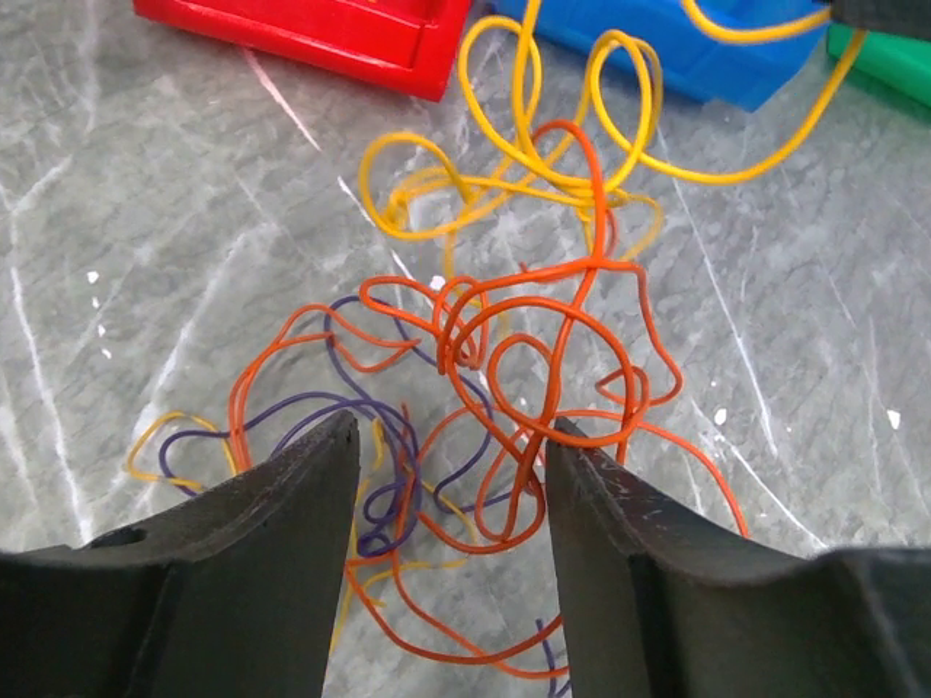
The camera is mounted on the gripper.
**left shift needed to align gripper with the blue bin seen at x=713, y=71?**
no

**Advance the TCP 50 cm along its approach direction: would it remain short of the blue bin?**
no

